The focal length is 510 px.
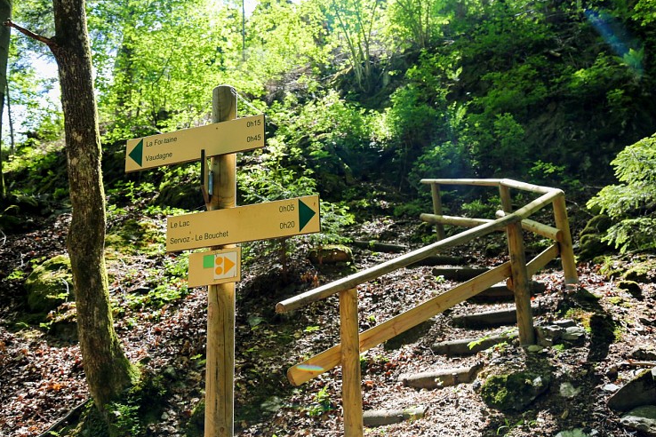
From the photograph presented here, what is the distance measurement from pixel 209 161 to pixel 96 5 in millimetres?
10816

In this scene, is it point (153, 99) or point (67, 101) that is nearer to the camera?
point (67, 101)

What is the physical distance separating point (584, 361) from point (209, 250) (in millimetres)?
3035

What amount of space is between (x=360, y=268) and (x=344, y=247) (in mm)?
400

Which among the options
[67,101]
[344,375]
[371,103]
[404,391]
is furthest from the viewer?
[371,103]

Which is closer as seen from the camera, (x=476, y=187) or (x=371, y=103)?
(x=476, y=187)

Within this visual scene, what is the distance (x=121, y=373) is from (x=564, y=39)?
12.5 m

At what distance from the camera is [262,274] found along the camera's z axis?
702cm

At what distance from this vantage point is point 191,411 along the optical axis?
16.5 feet

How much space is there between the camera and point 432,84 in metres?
12.9

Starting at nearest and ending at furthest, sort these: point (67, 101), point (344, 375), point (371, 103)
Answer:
point (344, 375) < point (67, 101) < point (371, 103)

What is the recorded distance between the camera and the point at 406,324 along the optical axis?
3.77 meters

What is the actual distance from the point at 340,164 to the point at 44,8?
8873mm

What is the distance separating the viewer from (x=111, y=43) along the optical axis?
1221cm

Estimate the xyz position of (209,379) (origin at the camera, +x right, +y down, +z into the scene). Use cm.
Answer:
(-73, 99, 314)

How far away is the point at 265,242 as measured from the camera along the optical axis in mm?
6861

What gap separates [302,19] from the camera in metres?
23.1

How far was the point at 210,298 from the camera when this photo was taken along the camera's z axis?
3.23 metres

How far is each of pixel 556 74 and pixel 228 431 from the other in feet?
37.0

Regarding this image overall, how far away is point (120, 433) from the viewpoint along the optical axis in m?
4.85

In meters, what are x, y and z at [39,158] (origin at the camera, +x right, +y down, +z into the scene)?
(-6.85, -1.43, 12.14)

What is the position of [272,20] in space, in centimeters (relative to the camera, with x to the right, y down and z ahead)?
(-206, -733, 1892)
